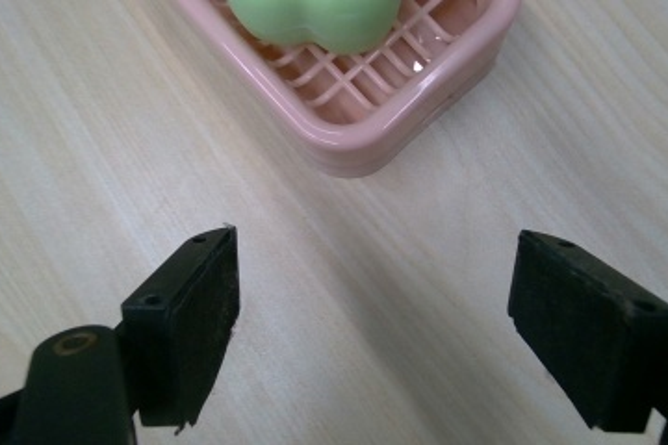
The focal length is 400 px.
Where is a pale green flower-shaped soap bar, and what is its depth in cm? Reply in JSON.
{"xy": [346, 25], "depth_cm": 11.0}
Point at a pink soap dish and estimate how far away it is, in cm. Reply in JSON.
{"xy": [353, 102], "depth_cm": 13.9}
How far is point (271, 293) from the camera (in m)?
0.15
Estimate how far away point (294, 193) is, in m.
0.15
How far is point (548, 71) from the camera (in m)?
0.15
